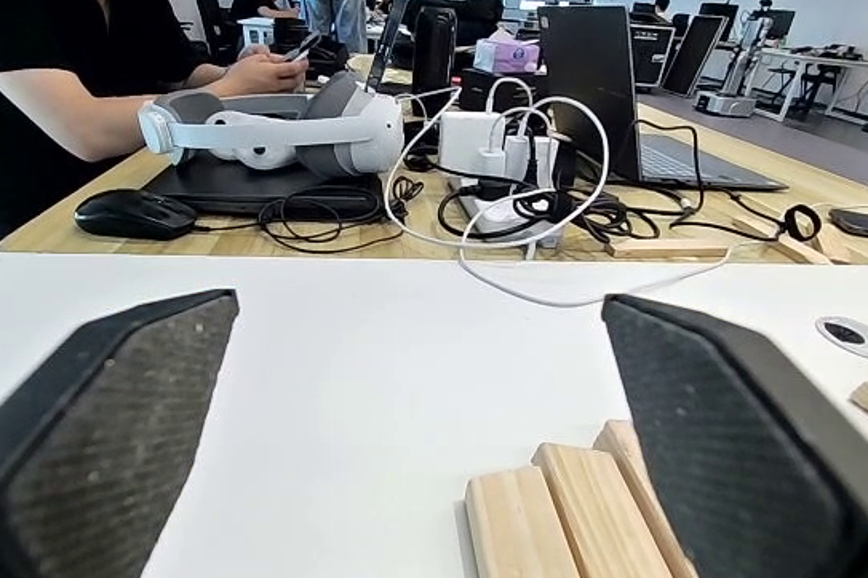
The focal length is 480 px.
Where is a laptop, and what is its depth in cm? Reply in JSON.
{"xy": [664, 155], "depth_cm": 84.5}
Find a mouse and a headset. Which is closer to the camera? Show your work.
Mouse: pixel (133, 214), depth ≈ 43.6 cm
Headset: pixel (339, 131), depth ≈ 50.4 cm
Depths: 43.6 < 50.4
Closer to the camera: mouse
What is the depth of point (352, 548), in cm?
20.6
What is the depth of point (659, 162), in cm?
80.4
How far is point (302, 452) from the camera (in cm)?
24.7
